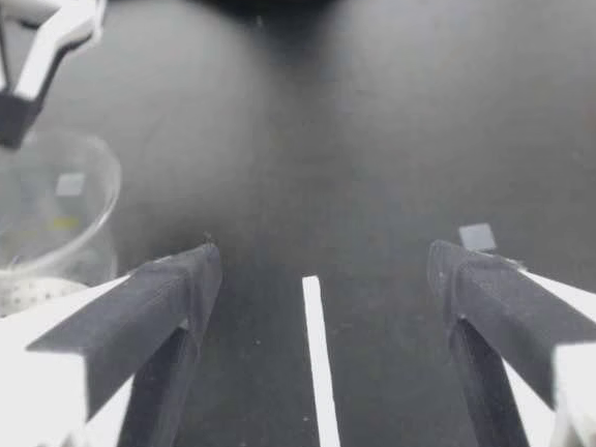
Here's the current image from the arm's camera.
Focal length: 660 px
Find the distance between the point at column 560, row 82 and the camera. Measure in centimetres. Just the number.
45.4
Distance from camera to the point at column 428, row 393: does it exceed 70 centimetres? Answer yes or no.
No
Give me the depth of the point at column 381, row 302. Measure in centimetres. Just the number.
37.8
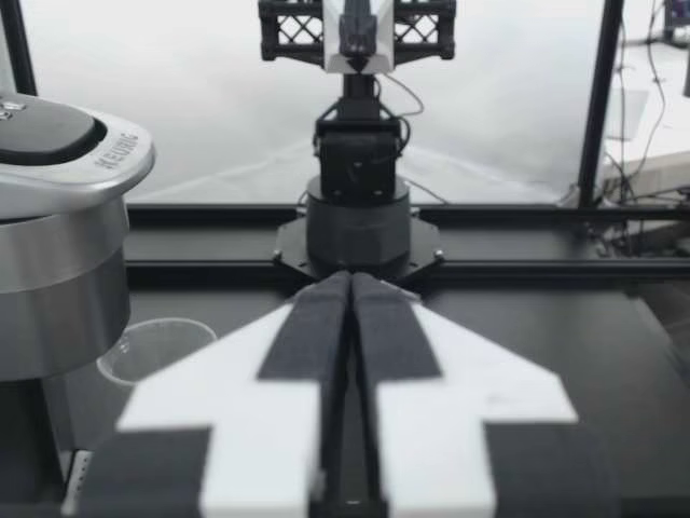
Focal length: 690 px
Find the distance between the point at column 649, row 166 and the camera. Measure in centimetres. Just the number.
101.3
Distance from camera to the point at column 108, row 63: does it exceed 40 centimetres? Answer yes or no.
Yes
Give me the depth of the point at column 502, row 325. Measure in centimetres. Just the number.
68.9
